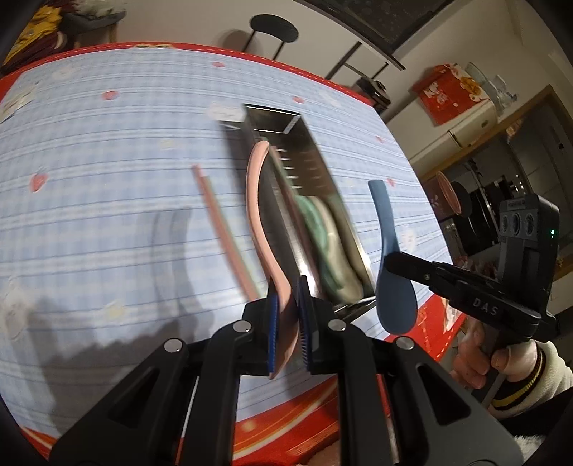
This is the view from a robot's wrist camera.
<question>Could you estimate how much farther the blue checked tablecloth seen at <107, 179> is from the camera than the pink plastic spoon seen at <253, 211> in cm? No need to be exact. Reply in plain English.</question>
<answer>In this image, the blue checked tablecloth seen at <107, 179> is behind the pink plastic spoon seen at <253, 211> by roughly 4 centimeters.</answer>
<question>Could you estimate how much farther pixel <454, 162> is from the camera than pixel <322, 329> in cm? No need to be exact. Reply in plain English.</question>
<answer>In this image, pixel <454, 162> is behind pixel <322, 329> by roughly 150 centimeters.</answer>
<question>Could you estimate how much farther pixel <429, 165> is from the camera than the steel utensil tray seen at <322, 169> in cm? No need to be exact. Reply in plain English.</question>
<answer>In this image, pixel <429, 165> is behind the steel utensil tray seen at <322, 169> by roughly 138 centimeters.</answer>
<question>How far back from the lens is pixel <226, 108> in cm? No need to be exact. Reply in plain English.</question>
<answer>The distance from the camera to pixel <226, 108> is 29 centimeters.</answer>
